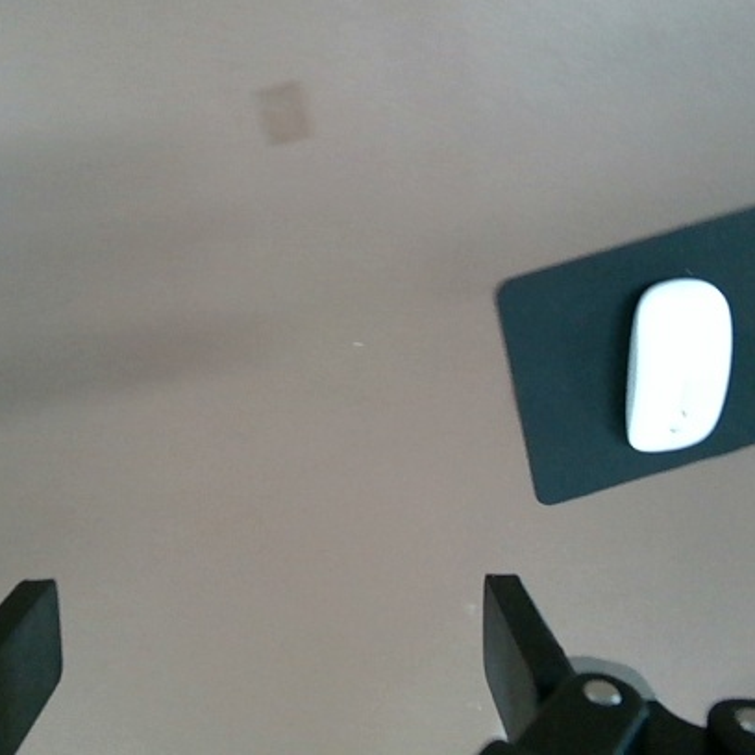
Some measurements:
From the wrist camera, does the mouse show up left or right of the gripper?
Answer:
Right.
Along the approach vector, what's the offset from the TCP to the mouse? Round it.
Answer:
26 centimetres.
